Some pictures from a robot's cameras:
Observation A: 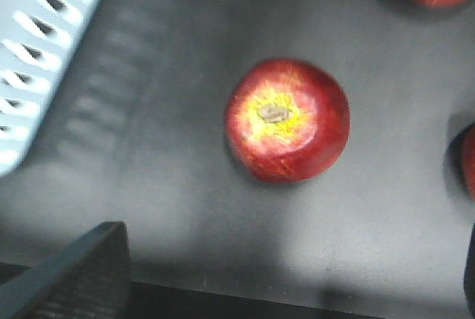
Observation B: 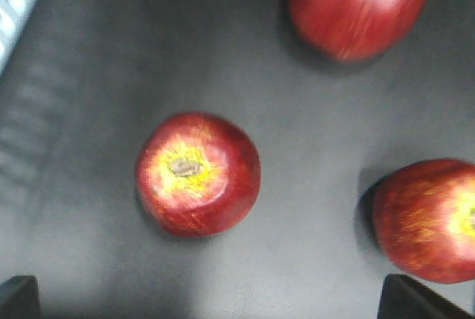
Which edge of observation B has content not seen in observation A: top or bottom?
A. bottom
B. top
B. top
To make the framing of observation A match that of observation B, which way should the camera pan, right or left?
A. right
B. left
A. right
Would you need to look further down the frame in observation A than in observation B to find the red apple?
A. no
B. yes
A. no
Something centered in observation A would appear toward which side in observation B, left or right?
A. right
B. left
B. left
